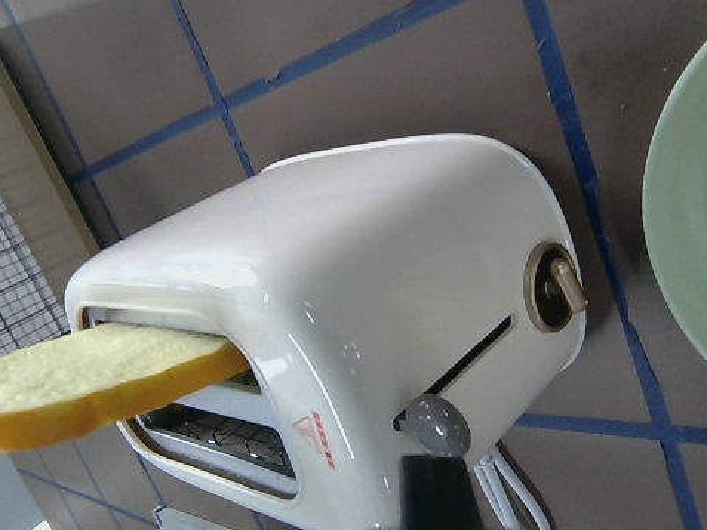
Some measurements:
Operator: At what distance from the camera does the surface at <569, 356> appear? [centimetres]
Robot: 32.0 cm
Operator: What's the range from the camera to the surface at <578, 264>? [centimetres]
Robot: 33.4 cm
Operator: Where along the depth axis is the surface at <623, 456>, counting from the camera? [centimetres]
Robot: 37.1 cm
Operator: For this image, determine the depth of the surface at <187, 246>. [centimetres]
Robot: 29.5 cm
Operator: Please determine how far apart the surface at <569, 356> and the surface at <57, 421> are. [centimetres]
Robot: 21.9 cm
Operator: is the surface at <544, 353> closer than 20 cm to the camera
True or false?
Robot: False
